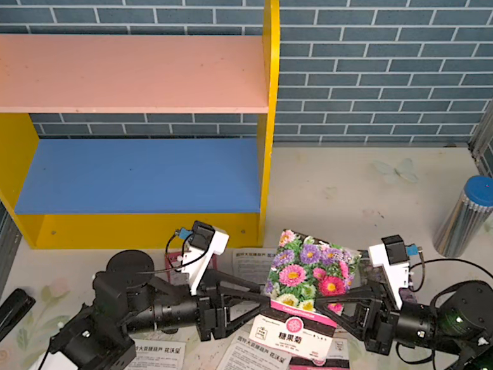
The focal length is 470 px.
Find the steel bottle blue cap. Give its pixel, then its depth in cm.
(471, 210), 90.1 cm
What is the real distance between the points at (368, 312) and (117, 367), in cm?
33.1
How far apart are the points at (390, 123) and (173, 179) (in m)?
0.619
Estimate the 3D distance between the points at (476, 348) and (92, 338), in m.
0.468
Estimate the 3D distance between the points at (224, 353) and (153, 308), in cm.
31.8
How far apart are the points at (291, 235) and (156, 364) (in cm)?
41.2
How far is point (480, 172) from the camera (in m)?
1.255
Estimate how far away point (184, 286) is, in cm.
63.1
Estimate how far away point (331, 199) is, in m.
1.130
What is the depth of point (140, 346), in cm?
88.9
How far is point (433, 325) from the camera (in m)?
0.621
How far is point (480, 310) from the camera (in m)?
0.555
